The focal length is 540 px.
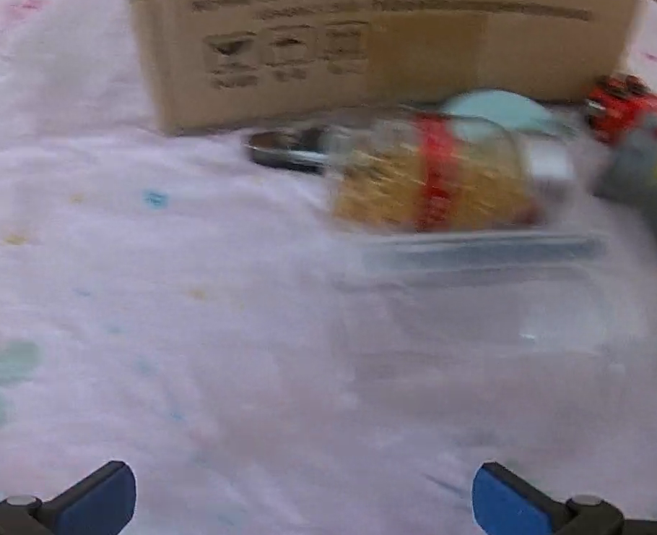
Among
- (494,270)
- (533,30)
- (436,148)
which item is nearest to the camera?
(436,148)

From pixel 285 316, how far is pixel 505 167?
95 mm

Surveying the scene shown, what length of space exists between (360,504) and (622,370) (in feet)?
0.36

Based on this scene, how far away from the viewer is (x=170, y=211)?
0.21 m

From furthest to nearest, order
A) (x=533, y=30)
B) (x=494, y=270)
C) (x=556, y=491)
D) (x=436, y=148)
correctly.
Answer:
(x=533, y=30), (x=494, y=270), (x=436, y=148), (x=556, y=491)

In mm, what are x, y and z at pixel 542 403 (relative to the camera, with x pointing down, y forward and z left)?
(44, 168, -73)

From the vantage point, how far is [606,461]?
0.15 meters

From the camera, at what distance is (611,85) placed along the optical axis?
248 mm

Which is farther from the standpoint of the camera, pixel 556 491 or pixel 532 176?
pixel 532 176

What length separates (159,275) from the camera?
0.19m

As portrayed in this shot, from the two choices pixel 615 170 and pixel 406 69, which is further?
pixel 406 69

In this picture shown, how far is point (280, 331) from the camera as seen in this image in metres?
0.18

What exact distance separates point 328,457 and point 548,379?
0.267 feet

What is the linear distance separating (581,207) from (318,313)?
13.4cm

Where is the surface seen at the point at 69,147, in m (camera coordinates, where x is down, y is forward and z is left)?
(-0.062, 0.237, 0.124)

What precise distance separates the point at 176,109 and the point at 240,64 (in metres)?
0.04

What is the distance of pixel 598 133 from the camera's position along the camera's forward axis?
0.853ft

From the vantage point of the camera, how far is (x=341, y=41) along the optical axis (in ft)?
0.72

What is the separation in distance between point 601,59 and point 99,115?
0.26m

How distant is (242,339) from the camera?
0.18 meters

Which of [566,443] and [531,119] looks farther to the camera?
[531,119]

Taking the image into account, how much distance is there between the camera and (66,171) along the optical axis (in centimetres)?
22.7

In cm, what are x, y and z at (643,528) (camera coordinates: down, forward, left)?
(4.5, 7.8, -5.9)
